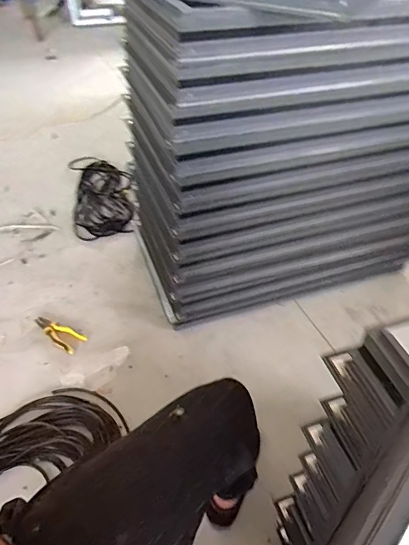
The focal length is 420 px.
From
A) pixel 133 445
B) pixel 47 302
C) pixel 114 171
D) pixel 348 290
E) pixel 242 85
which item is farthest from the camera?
pixel 114 171

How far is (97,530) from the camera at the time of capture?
46.1 centimetres

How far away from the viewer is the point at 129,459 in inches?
20.35

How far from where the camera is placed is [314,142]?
3.366 ft

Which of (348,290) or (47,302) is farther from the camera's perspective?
(348,290)

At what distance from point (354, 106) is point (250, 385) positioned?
0.818 meters

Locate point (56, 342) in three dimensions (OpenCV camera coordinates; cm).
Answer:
(-43.5, 20.5, 122.0)

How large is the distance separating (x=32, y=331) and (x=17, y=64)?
1431mm

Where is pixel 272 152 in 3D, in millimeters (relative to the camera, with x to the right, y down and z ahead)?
(161, -284, 989)

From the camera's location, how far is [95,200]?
173.2cm

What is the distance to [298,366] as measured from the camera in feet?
4.289

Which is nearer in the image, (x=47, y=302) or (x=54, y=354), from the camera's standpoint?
(x=54, y=354)

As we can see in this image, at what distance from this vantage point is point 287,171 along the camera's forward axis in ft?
3.439

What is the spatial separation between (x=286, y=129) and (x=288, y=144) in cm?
4.2

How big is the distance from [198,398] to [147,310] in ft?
2.376

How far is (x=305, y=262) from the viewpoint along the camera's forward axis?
1.316 m

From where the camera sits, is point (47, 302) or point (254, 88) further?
point (47, 302)

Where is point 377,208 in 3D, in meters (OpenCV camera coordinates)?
(0.532, -0.197, 1.285)

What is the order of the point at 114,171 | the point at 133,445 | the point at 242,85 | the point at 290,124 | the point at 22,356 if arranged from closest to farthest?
1. the point at 133,445
2. the point at 242,85
3. the point at 290,124
4. the point at 22,356
5. the point at 114,171

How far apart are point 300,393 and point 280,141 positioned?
0.758 meters

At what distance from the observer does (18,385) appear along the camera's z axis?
111.6 cm

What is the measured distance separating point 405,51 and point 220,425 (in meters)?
0.967

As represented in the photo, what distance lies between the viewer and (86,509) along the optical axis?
47.3 centimetres
